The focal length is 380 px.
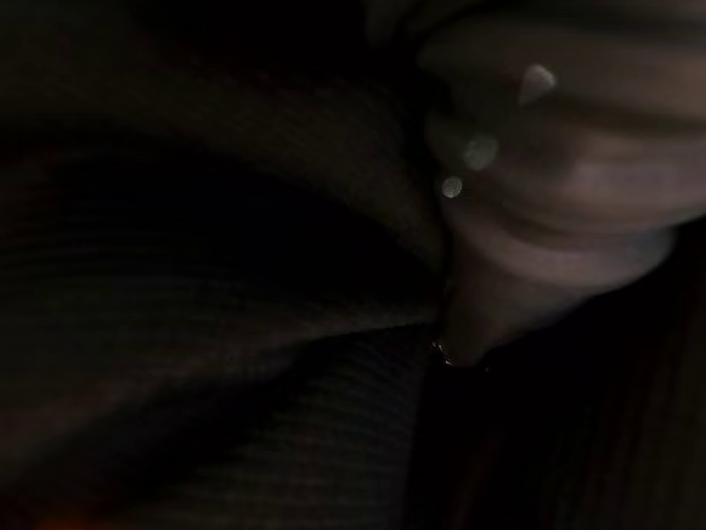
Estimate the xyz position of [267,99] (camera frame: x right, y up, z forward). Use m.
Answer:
(-0.013, 0.025, 0.060)

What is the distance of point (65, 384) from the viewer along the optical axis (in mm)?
40

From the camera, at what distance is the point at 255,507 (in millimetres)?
51

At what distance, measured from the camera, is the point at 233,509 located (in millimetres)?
50

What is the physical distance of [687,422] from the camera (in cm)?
5.9

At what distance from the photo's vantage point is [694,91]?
45 mm

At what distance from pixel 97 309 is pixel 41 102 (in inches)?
1.09

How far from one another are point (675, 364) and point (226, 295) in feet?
0.245

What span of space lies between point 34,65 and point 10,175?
14 mm

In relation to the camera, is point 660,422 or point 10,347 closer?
point 10,347

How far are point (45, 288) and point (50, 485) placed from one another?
22mm

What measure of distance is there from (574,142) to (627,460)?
0.053m

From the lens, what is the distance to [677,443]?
5.9 centimetres

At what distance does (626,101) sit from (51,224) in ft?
0.234

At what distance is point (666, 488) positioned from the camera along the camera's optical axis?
57 millimetres

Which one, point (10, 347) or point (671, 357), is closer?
point (10, 347)

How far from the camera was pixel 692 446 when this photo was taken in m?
0.058

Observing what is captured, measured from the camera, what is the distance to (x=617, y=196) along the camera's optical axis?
55mm

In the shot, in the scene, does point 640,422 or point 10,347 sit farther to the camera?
point 640,422

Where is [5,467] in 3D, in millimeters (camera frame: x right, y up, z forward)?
(-35, -21, 37)

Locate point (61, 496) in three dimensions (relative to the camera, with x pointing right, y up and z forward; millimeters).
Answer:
(-33, -26, 41)
